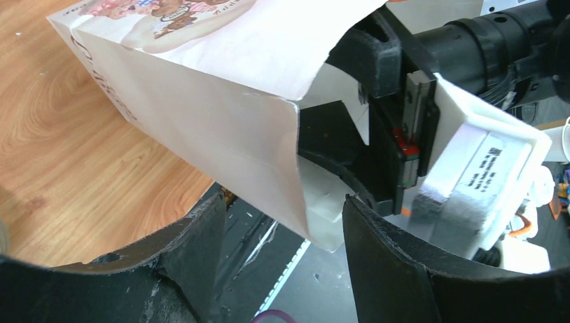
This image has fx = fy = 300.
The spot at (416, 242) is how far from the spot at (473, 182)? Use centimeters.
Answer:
approx. 3.1 centimeters
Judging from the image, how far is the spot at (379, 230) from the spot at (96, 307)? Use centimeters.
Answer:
approx. 7.7 centimeters
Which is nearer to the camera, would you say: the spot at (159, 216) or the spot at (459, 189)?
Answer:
the spot at (459, 189)
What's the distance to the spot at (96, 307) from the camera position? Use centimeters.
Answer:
approx. 5.1 centimeters
